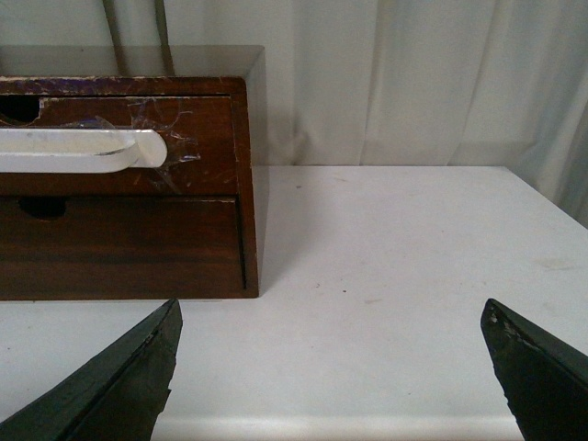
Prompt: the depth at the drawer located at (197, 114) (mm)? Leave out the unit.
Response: 272

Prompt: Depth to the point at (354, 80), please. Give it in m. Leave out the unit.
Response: 0.574

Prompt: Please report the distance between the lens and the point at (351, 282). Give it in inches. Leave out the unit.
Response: 15.7

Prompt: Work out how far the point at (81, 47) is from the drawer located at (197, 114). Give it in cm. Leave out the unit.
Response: 32.7

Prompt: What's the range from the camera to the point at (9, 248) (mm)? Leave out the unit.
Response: 327

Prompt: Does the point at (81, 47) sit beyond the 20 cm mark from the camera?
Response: yes

